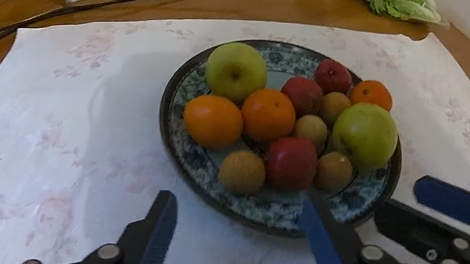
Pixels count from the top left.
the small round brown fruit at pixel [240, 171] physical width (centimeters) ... 2.5
